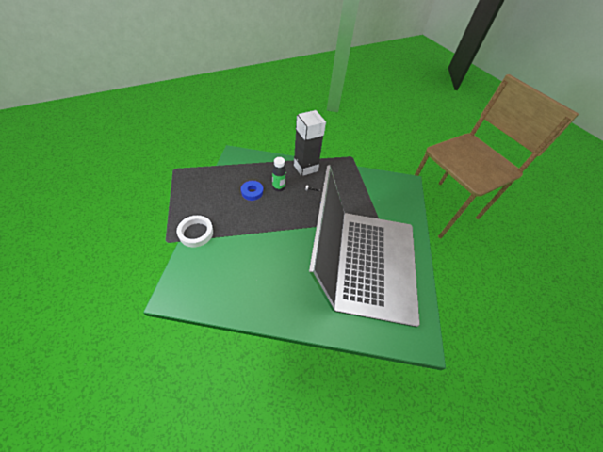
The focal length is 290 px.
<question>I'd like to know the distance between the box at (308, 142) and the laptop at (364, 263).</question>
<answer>41.9 centimeters</answer>
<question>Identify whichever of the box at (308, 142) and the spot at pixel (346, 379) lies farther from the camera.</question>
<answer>the spot at pixel (346, 379)</answer>
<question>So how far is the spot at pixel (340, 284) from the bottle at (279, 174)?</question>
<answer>39.5 centimeters</answer>
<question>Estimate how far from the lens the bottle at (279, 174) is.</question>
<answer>93.2 centimeters</answer>
